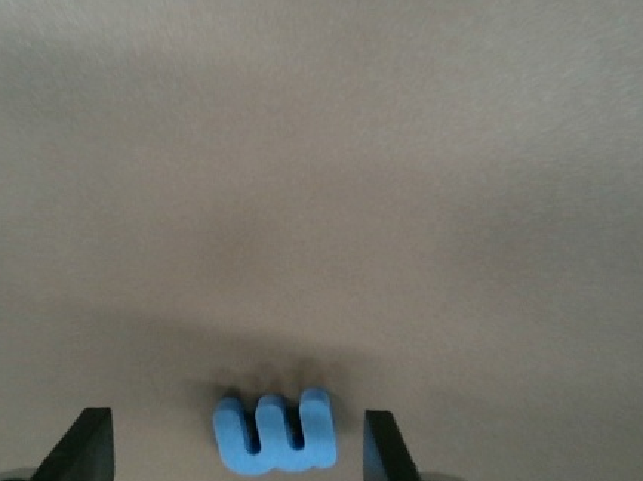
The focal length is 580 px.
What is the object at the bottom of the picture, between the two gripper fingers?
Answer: A blue letter, like an m or w
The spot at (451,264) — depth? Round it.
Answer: 0.17 metres
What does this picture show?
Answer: A blue letter shape lies on a plain greyish-beige surface between two dark gripper fingers.
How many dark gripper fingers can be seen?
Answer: Two
